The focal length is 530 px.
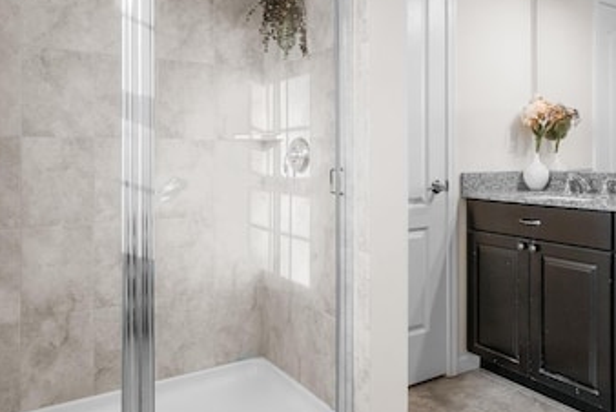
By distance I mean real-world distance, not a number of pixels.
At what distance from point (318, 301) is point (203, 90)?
0.96 meters

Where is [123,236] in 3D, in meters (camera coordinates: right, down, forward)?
(-0.60, 0.09, 1.87)

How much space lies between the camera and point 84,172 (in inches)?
83.6

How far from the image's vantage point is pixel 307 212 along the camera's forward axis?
220 cm

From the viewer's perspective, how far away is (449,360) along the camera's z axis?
2.90 m

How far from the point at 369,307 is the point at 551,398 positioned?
1145mm

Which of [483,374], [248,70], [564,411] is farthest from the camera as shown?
[483,374]

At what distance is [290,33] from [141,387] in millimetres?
1383

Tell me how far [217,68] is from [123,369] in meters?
1.08

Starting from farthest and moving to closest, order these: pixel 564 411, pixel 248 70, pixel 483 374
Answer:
pixel 483 374, pixel 564 411, pixel 248 70

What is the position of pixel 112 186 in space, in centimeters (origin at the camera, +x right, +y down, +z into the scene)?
(-66, -8, 194)

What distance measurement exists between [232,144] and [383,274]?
2.55 feet

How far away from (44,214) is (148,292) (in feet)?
2.15

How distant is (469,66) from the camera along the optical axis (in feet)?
9.30

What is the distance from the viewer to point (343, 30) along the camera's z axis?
2127mm

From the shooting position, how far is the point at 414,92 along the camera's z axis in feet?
8.82

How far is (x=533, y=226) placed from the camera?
245 centimetres

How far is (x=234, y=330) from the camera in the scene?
2180 millimetres

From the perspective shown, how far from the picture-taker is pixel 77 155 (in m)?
2.14

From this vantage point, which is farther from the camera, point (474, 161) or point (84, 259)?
point (474, 161)

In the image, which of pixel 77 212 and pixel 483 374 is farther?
pixel 483 374

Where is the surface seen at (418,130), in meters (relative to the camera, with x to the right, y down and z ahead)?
(0.59, -0.40, 2.72)

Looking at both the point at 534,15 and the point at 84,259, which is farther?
the point at 534,15
